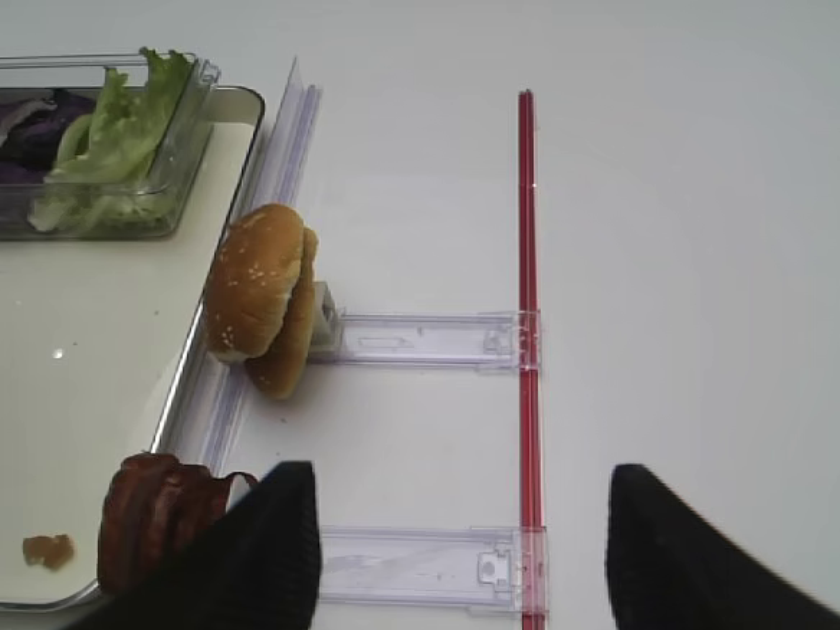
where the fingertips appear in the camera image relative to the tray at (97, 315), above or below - Below
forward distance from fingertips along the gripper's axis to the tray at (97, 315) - 0.275 m
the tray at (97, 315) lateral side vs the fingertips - Left
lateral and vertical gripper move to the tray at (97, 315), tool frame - Left: 0.208 m, down: 0.077 m
